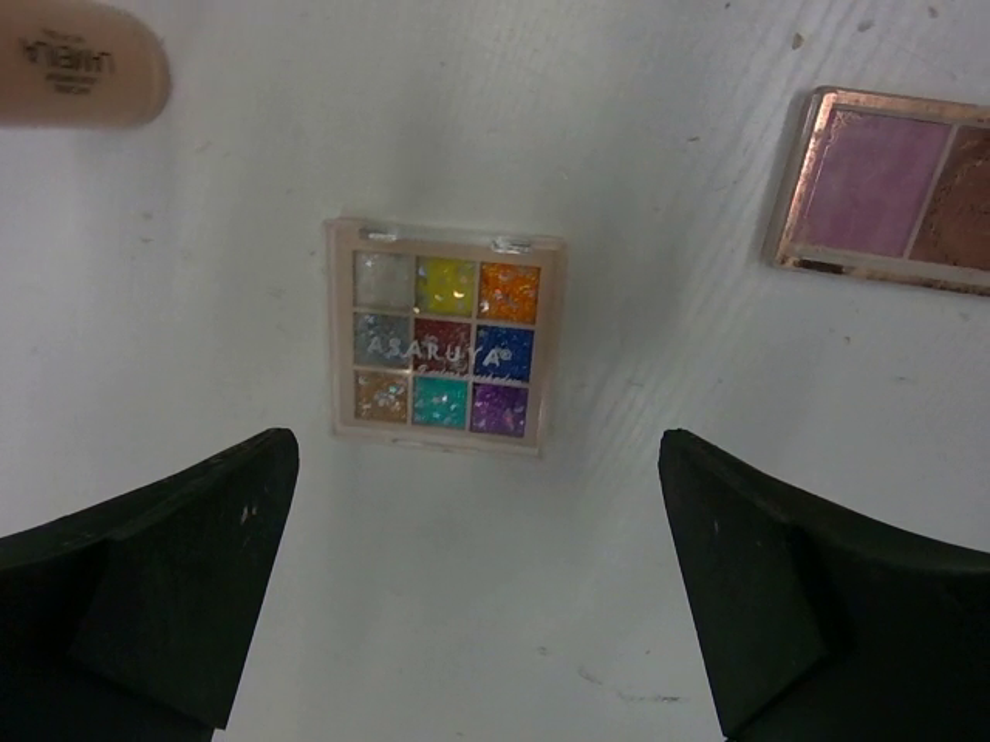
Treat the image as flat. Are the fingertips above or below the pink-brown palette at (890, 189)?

below

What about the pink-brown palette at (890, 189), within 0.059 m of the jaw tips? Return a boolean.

false

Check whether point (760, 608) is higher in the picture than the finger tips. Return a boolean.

false

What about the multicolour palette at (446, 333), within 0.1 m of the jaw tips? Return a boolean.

true

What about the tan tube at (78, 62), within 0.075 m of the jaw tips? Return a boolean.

false

